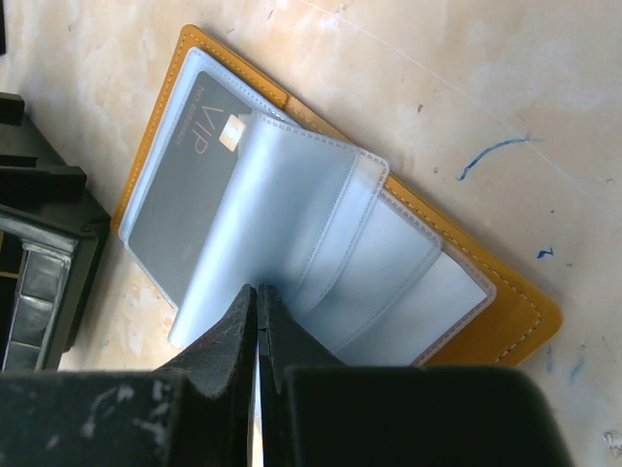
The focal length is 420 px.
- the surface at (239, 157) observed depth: 5.8 inches.
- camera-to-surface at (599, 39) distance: 3.9 inches.
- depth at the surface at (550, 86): 4.1 inches.
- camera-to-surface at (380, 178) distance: 4.9 inches.
